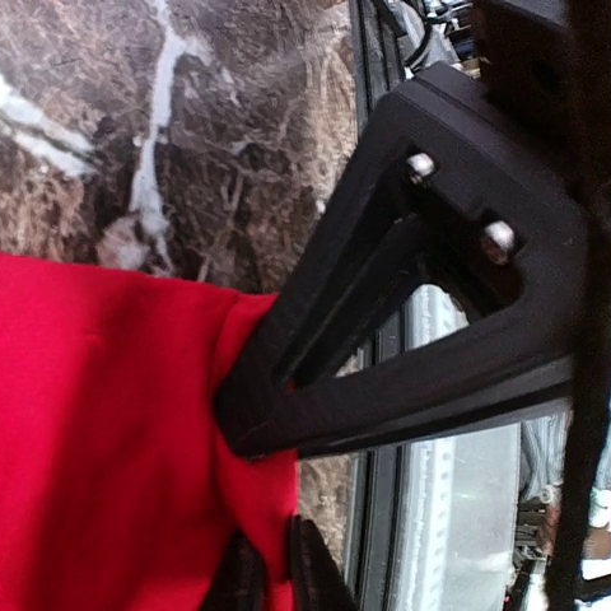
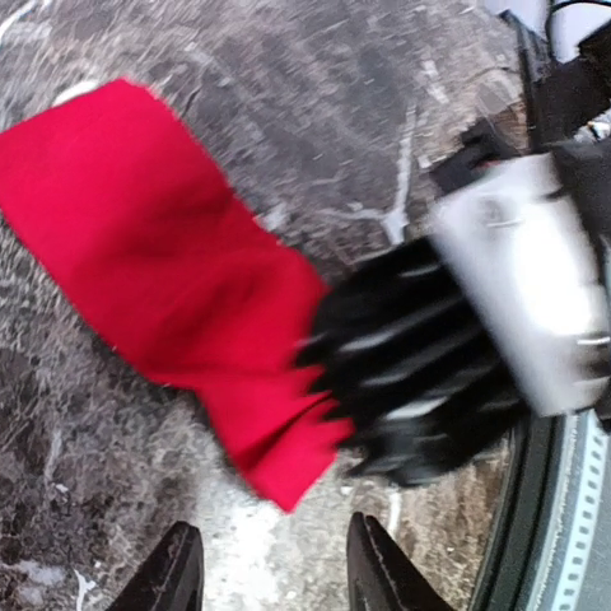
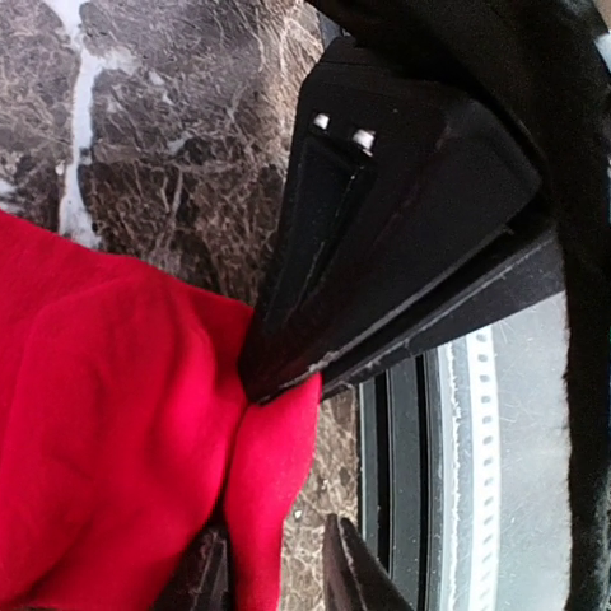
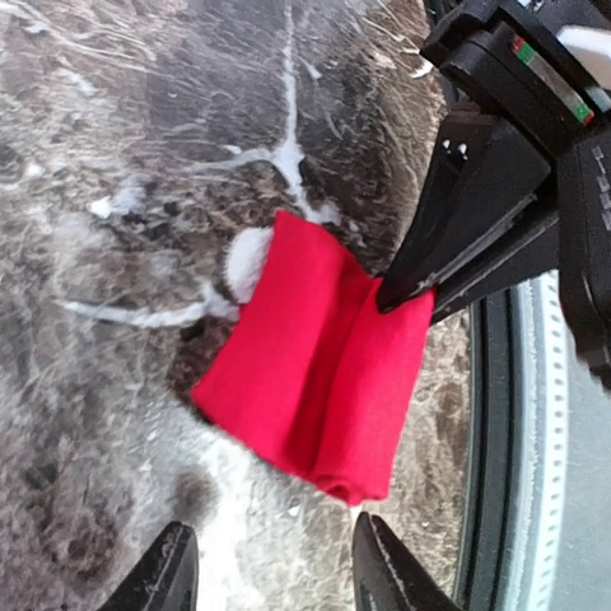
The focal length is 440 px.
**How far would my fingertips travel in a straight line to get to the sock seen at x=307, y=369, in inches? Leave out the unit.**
2

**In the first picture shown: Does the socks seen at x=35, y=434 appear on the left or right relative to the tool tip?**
left

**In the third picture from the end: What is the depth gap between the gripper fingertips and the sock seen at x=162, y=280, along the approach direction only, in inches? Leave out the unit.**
3

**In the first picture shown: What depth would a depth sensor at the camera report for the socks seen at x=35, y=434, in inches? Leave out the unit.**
2

